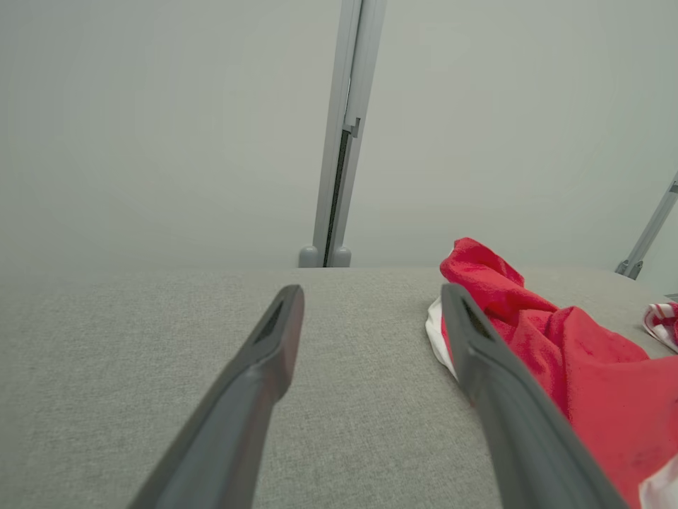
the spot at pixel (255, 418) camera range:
2.6 in
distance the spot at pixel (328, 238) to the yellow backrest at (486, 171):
no yellow backrest in this image
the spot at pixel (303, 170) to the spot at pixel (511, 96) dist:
17.7 in
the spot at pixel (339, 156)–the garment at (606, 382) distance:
22.9 in
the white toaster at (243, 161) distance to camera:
white toaster not found
